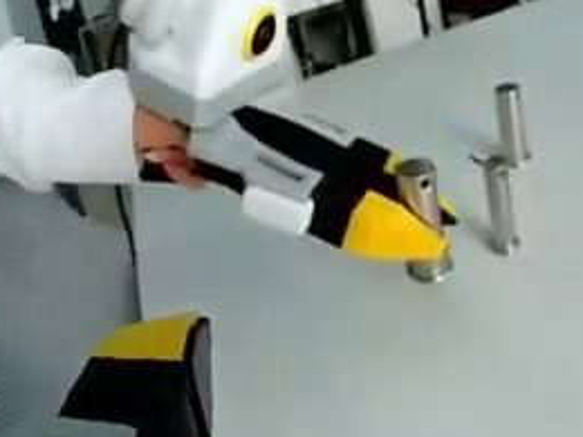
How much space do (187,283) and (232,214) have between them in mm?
88

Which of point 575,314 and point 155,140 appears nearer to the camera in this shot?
point 575,314

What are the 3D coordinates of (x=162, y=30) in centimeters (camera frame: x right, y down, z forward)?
(-6.3, -8.2, 20.4)

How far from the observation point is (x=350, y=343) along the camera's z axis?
25.6cm

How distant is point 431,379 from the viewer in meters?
0.218

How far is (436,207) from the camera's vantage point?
0.220 m

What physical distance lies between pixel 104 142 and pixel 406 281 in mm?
191

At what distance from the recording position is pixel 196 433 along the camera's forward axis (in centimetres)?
9.3

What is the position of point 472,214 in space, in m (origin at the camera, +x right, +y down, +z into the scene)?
(0.122, -0.001, 0.310)

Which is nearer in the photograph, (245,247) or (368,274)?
(368,274)

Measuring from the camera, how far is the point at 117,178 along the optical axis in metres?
0.266

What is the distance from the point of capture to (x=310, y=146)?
0.796 feet

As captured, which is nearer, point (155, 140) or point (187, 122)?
point (187, 122)

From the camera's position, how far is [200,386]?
105 millimetres

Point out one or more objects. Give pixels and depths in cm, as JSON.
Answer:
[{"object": "held pin", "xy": [418, 182], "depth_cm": 21.3}]

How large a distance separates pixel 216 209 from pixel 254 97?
19.5cm

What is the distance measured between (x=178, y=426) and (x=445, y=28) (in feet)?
8.127

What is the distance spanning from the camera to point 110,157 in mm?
253
